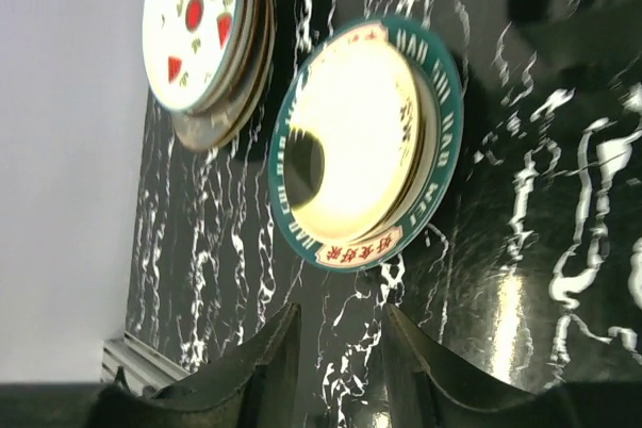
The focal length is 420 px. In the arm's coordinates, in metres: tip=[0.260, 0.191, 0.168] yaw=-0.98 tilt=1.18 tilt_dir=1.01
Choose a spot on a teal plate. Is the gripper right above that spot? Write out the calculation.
Teal plate: at (420, 45)
Spot straight below the gripper: (513, 314)
Offset right in the image: about -0.042 m
Offset up in the image: about 0.187 m
Image right, in the arm's axes = (cos(yaw), sin(yaw)) = (cos(-0.98), sin(-0.98)) = (0.557, -0.830)
Image up, in the arm's axes = (-sin(yaw), cos(yaw)) = (0.830, 0.557)
Move = offset right * image right + offset up * image up = -0.042 * (0.557, -0.830) + 0.187 * (0.830, 0.557) = (0.132, 0.139) m
Target = tip + move = (0.260, 0.191) + (0.132, 0.139) = (0.392, 0.330) m
Length of the move = sqrt(0.132^2 + 0.139^2) = 0.192 m
Lined up (within 0.02 m)? 0.192 >= 0.02, so no
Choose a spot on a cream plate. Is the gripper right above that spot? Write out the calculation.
Cream plate: at (356, 105)
Spot straight below the gripper: (513, 314)
Offset right in the image: about -0.100 m
Offset up in the image: about 0.162 m
Image right, in the arm's axes = (cos(yaw), sin(yaw)) = (cos(-0.98), sin(-0.98)) = (0.557, -0.830)
Image up, in the arm's axes = (-sin(yaw), cos(yaw)) = (0.830, 0.557)
Move = offset right * image right + offset up * image up = -0.100 * (0.557, -0.830) + 0.162 * (0.830, 0.557) = (0.079, 0.173) m
Target = tip + move = (0.260, 0.191) + (0.079, 0.173) = (0.339, 0.364) m
Length of the move = sqrt(0.079^2 + 0.173^2) = 0.190 m
Lined up (within 0.02 m)? 0.190 >= 0.02, so no
